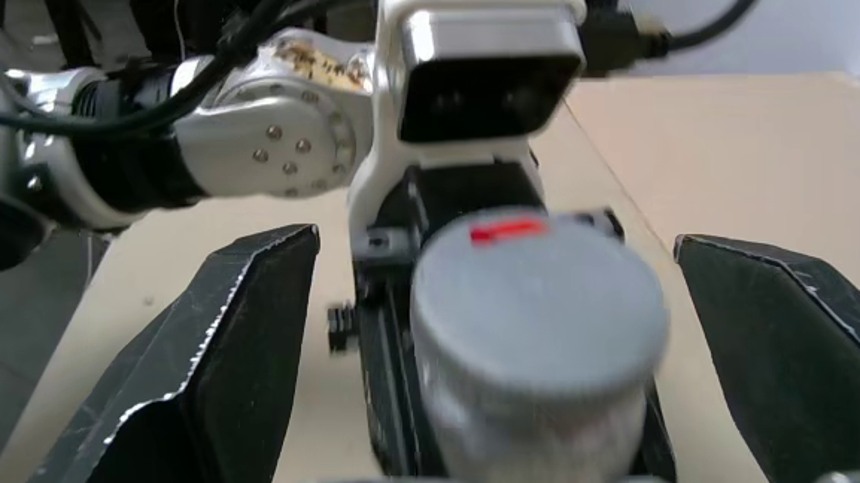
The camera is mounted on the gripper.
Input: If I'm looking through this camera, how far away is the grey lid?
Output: 9.9 centimetres
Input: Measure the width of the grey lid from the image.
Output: 4.4 centimetres
